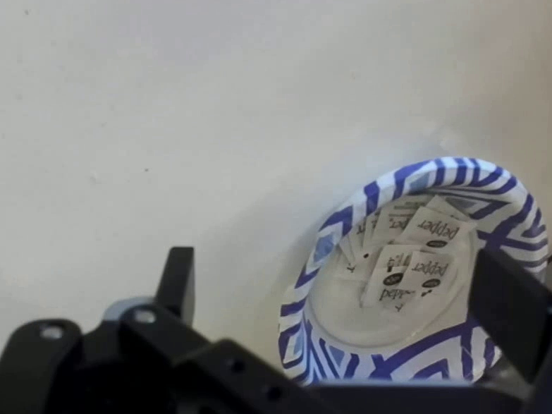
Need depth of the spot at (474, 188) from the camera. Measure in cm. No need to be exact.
25 cm
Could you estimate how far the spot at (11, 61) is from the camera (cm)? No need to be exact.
19 cm
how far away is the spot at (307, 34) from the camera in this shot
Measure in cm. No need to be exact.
22 cm
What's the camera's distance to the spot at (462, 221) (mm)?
281 mm
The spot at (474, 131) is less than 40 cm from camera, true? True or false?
True
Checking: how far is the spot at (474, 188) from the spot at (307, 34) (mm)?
106 mm
